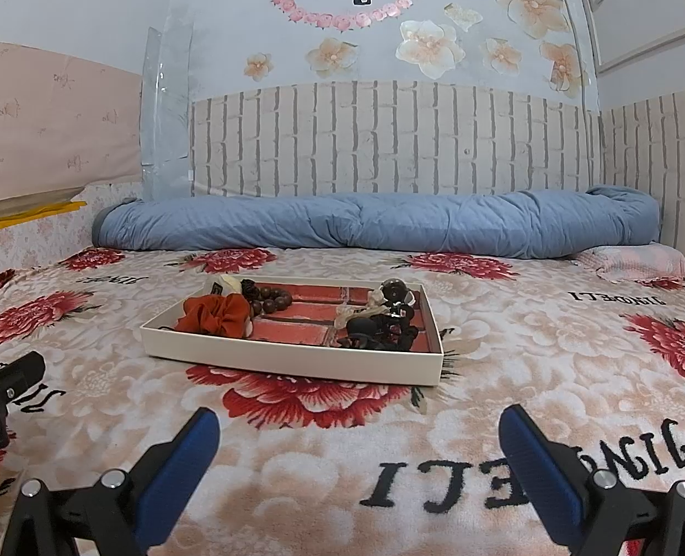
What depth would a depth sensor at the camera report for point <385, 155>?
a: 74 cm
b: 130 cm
b
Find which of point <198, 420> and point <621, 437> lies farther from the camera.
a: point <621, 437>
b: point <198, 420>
a
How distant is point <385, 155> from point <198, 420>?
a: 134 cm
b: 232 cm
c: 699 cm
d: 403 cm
a
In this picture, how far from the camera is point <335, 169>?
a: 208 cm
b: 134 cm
b
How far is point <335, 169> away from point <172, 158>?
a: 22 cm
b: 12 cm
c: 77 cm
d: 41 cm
c
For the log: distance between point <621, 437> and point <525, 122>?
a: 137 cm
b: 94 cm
a
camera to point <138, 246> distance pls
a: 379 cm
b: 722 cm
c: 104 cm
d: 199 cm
c
